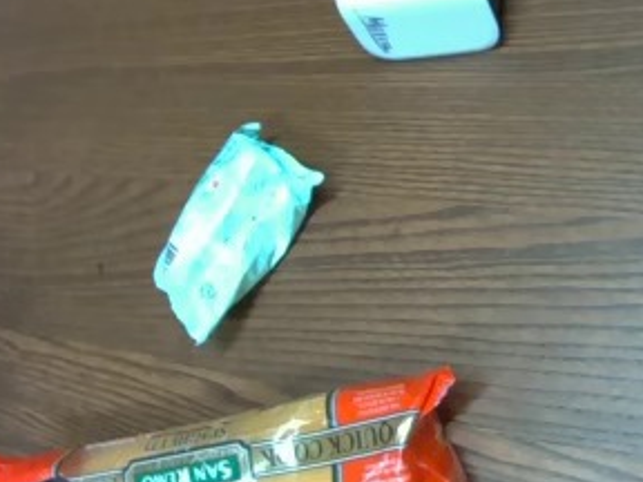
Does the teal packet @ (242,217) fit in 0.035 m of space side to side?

no

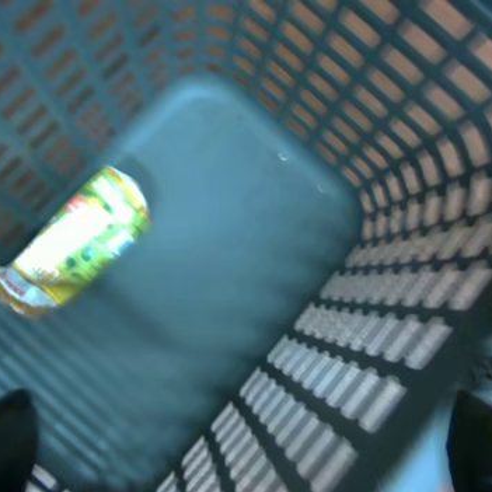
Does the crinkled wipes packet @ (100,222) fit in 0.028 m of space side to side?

no

